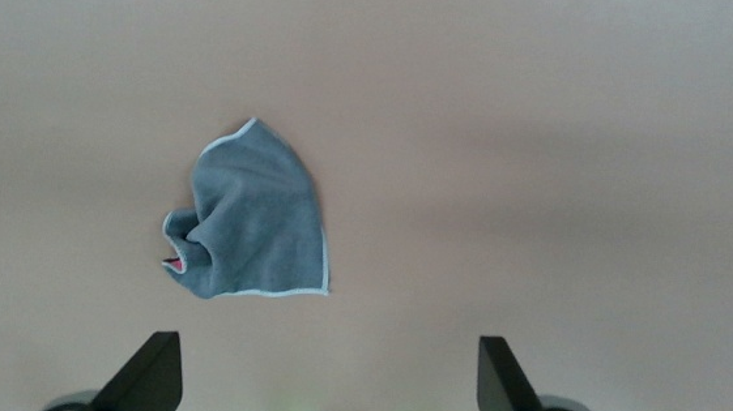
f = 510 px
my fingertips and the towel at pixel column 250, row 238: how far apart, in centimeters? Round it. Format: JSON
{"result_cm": 44}

